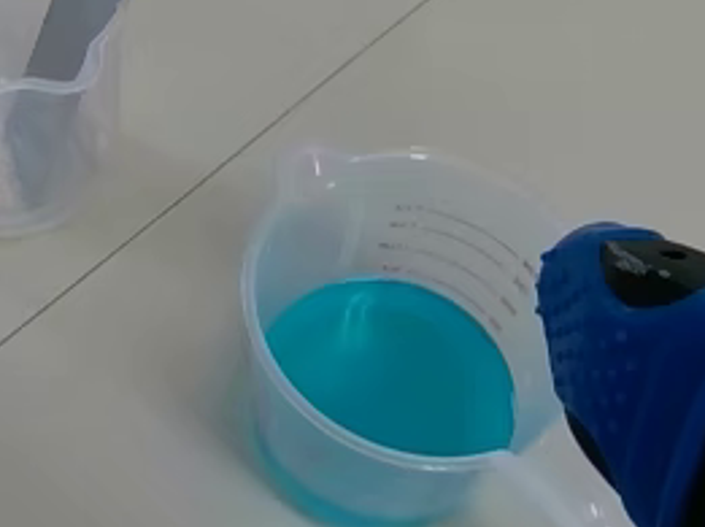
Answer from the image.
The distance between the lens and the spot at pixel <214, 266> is 0.379 meters.
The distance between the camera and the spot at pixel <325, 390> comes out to 0.331 meters.
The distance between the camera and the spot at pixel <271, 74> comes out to 0.428 meters.
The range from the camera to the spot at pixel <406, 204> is 0.309 meters.
